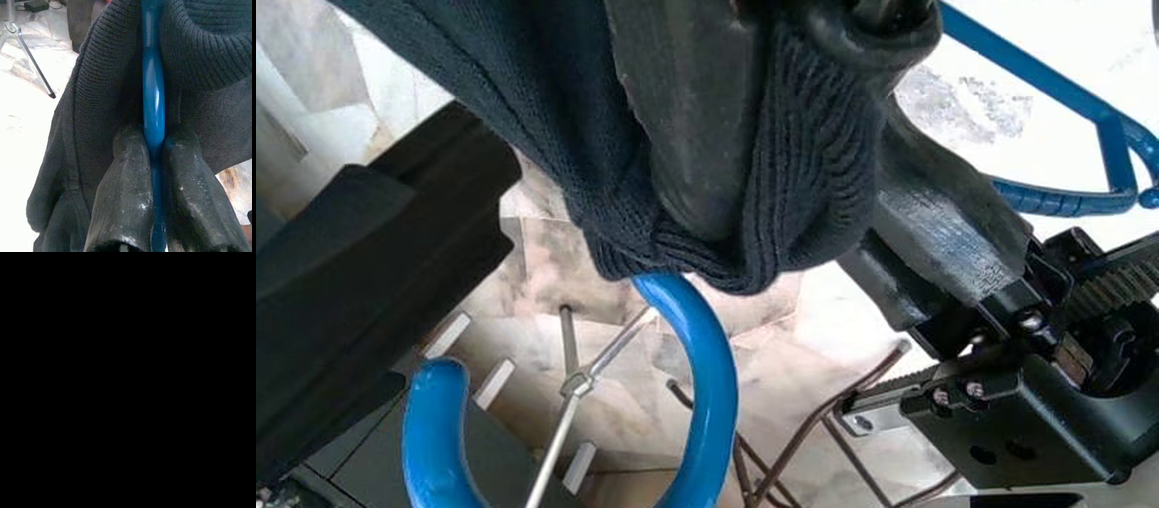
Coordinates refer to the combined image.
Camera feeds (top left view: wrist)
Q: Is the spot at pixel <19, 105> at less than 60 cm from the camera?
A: Nope
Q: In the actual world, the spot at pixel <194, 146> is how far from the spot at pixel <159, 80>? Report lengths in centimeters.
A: 2.7 cm
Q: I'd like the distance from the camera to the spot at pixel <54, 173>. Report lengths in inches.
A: 5.3 in
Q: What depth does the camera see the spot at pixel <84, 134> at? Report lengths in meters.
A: 0.108 m
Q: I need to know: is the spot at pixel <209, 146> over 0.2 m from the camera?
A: Nope
